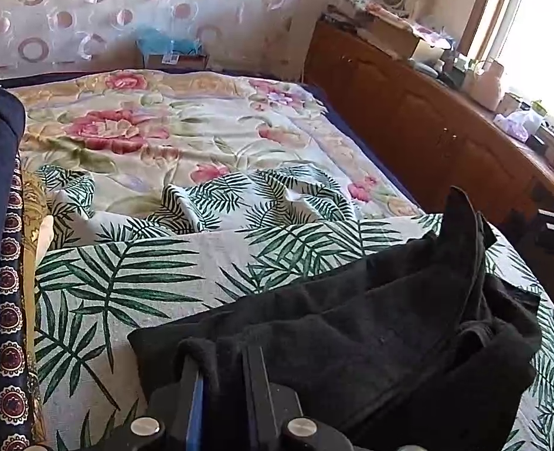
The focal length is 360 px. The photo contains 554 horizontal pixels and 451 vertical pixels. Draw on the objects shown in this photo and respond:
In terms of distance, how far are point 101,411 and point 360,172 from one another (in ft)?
3.04

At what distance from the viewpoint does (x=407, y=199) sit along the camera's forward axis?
95.4cm

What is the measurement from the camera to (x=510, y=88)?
131.9 centimetres

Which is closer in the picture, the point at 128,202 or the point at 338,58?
the point at 128,202

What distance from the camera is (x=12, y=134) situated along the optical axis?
0.499 ft

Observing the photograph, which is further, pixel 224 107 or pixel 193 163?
pixel 224 107

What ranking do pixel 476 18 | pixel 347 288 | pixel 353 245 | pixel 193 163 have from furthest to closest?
pixel 476 18
pixel 193 163
pixel 353 245
pixel 347 288

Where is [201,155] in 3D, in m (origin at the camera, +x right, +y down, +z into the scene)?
(-0.167, -0.161, 0.806)

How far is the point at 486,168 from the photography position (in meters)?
1.20

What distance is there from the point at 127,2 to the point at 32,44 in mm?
491

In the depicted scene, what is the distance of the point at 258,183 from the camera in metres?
0.76

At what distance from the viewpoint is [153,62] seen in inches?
57.93

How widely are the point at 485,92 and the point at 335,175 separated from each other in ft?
3.44

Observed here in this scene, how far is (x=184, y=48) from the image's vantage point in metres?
1.57

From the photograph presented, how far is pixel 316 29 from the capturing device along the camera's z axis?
1.87 m

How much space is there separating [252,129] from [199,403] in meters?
0.95

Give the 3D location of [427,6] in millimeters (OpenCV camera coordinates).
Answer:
(859, -1215, 1615)

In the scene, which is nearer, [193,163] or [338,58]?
[193,163]

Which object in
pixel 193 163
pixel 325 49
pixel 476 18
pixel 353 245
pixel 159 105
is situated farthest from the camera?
pixel 325 49

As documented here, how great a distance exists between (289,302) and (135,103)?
922mm

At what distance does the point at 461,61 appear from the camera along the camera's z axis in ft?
4.87

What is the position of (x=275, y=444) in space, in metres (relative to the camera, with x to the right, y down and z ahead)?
(0.001, 0.048, 0.069)

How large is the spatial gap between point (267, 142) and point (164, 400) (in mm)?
900
